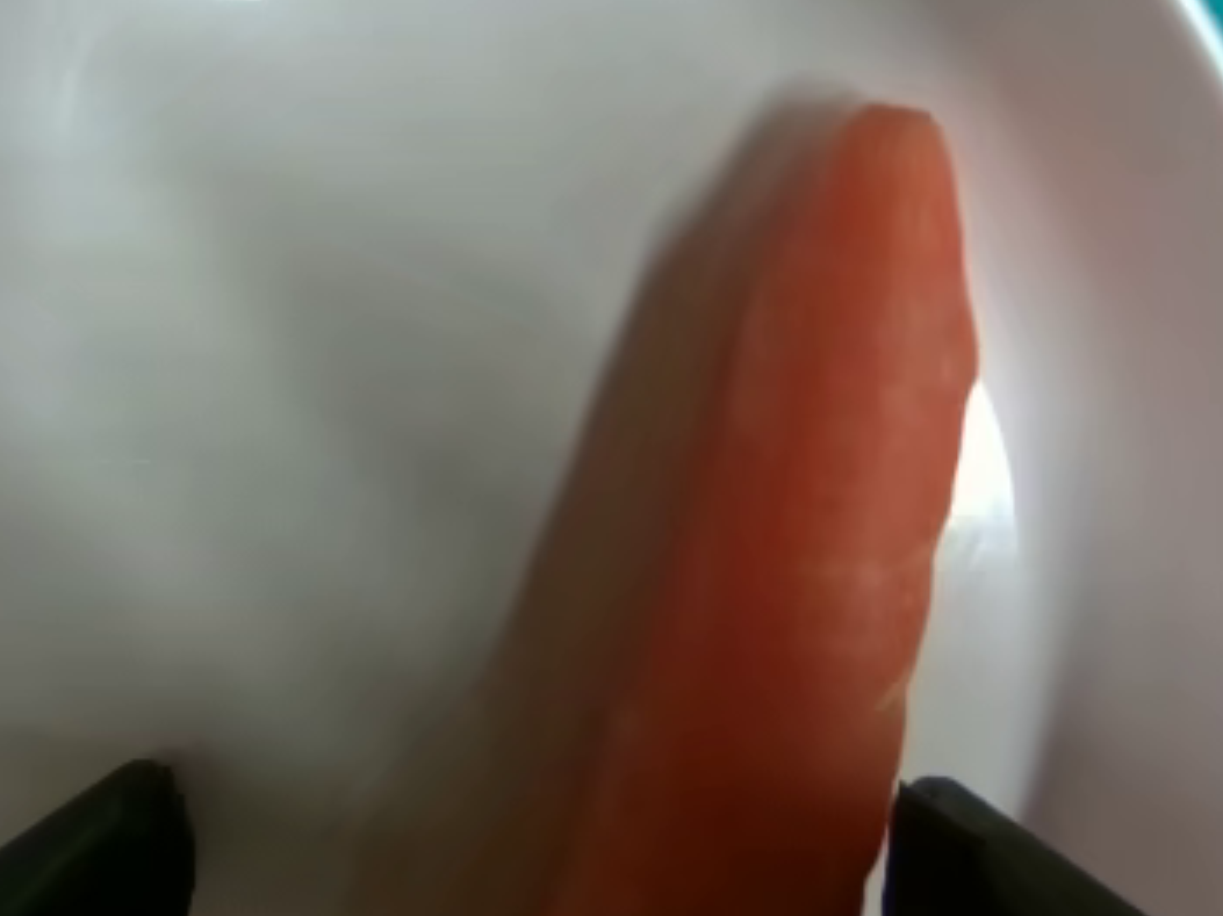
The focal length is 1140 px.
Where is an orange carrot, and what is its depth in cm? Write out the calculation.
Position in the image: (705, 900)
Edge pixels: (668, 560), (917, 639)
Size in pixels = √((917 - 668)² + (639 - 560)²) = 261 px
Real size ≈ 1.9 cm
Distance = focal length · real size / size in pixels = 1140 · 1.9 / 261 = 8.3 cm
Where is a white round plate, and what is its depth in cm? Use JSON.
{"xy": [71, 154], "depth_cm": 8.2}
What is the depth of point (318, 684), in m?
0.096
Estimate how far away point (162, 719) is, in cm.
9.7
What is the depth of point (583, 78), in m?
0.083
